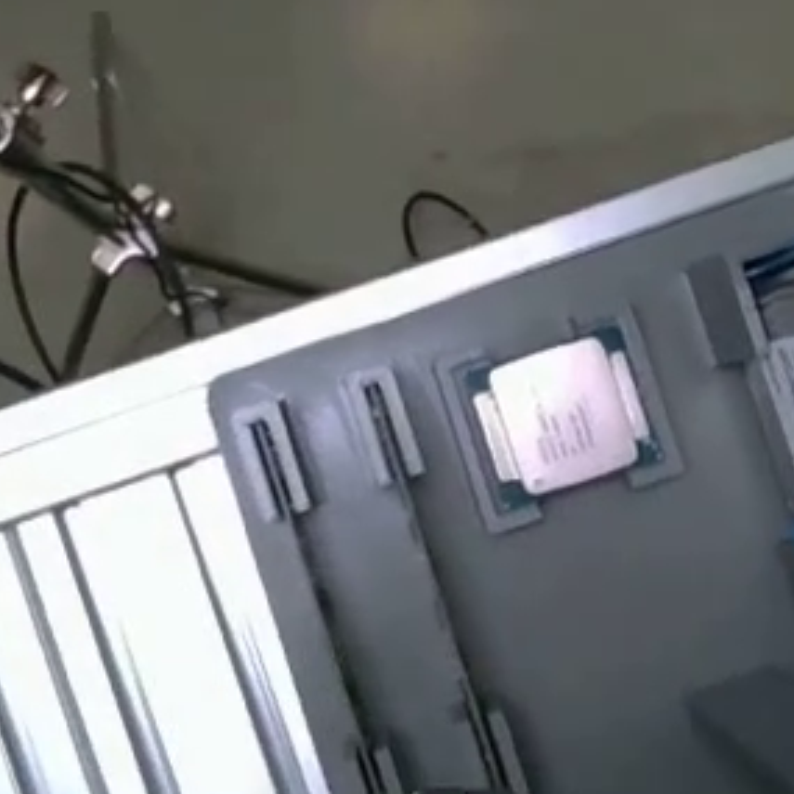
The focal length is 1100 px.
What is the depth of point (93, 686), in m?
0.357
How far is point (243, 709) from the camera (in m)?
0.358
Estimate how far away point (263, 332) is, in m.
0.357
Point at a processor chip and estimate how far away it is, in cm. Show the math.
Location: (561, 416)
Endpoints: (484, 442), (636, 394)
Size in pixels = √((636 − 484)² + (442 − 394)²) = 159 px
Real size ≈ 4.9 cm
Depth = focal length × real size ÷ size in pixels = 1100 × 4.9 ÷ 159 = 33.9 cm
